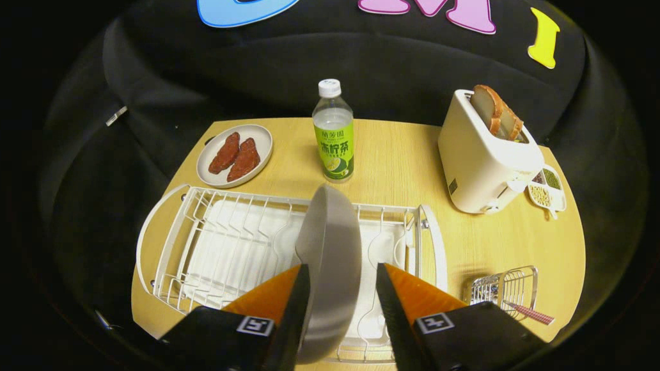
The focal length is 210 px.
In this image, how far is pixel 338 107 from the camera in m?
0.274

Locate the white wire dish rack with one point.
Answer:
(218, 240)

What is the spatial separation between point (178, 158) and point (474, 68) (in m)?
1.143

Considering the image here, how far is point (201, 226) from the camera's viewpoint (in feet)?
1.183

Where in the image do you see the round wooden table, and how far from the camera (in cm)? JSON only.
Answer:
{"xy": [403, 162], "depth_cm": 41.1}

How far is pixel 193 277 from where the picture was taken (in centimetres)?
29.4

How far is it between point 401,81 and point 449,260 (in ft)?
1.564

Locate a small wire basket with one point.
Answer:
[506,288]

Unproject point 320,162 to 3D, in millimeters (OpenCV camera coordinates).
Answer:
(-21, -54, 430)

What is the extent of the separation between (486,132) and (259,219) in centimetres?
39.3

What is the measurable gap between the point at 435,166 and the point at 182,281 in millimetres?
583

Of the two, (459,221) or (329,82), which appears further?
(459,221)

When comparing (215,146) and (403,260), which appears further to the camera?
(215,146)

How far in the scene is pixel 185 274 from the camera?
300 millimetres

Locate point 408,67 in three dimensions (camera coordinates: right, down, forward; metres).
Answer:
(0.186, -0.333, 0.410)

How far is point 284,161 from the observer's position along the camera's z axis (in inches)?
17.66

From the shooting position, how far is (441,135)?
39.4 cm

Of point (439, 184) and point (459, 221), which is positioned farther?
point (439, 184)

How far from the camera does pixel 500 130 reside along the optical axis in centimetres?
24.3

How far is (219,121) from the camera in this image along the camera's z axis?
60.5 cm

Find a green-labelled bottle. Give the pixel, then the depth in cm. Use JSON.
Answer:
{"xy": [333, 137], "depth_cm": 29.7}

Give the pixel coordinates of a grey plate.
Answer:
(330, 234)

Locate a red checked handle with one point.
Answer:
[534, 313]
